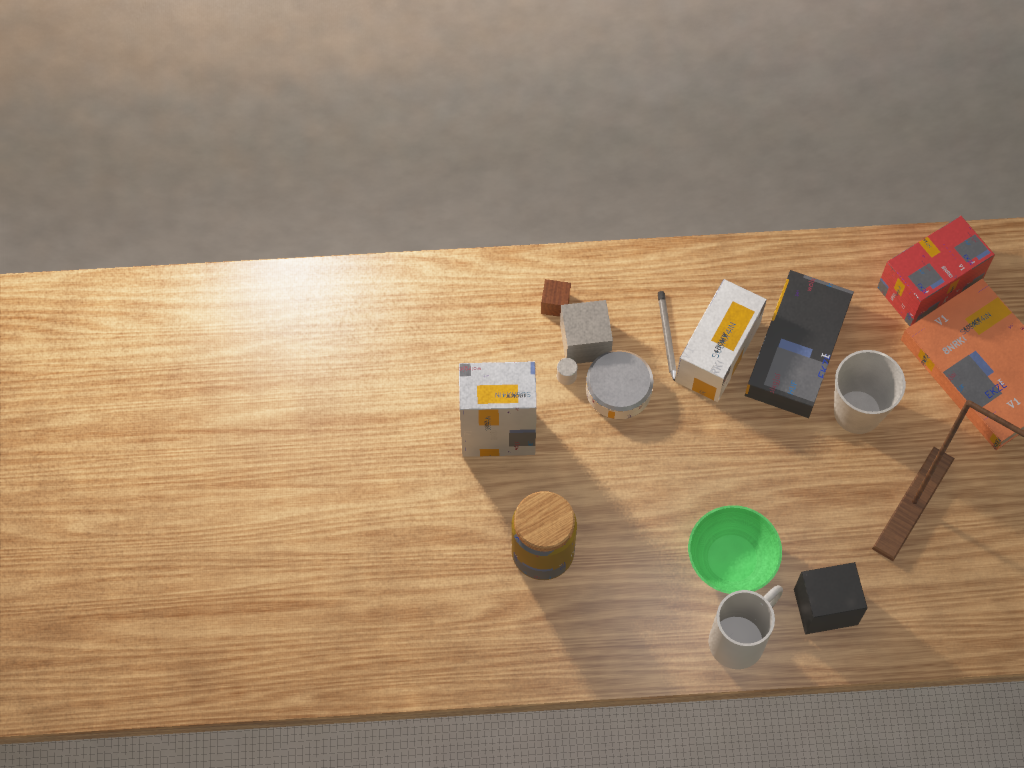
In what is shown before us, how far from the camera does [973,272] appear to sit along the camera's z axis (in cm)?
248.3

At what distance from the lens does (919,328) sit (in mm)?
2481

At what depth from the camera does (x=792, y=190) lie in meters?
2.990

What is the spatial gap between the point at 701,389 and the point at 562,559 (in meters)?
0.309

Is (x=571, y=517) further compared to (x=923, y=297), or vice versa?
(x=923, y=297)

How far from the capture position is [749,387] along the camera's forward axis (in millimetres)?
2447

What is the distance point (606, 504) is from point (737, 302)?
30.6 centimetres

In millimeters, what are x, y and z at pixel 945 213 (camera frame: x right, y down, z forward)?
(694, -273, 3091)

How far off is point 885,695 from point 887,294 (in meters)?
0.790

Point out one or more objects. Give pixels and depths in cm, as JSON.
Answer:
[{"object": "cube", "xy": [585, 330], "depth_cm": 244.8}, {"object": "can", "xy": [619, 384], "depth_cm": 244.3}]

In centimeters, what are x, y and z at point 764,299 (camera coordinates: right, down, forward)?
(32.0, -10.7, 244.8)

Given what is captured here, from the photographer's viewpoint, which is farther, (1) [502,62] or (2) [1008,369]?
(1) [502,62]

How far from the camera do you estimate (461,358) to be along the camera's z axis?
2.496 meters

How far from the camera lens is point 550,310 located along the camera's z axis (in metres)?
2.509

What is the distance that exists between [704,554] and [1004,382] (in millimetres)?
448

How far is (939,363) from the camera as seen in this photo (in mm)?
2461

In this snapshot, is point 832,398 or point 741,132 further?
point 741,132

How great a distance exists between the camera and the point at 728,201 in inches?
118.47
